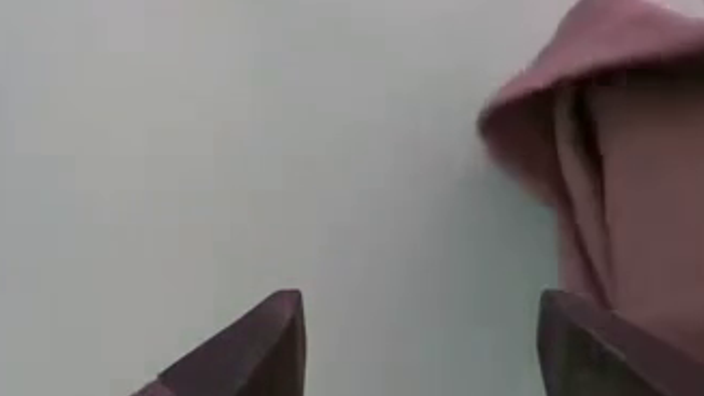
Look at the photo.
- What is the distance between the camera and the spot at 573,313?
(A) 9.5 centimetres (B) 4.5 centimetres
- (A) 9.5 centimetres
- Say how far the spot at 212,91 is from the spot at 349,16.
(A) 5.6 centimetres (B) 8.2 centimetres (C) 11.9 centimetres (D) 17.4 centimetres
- (C) 11.9 centimetres
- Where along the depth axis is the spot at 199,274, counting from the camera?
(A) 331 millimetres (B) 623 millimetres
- (A) 331 millimetres
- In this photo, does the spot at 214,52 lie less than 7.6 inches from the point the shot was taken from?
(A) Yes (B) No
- (B) No
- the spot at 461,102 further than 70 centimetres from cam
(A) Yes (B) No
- (B) No
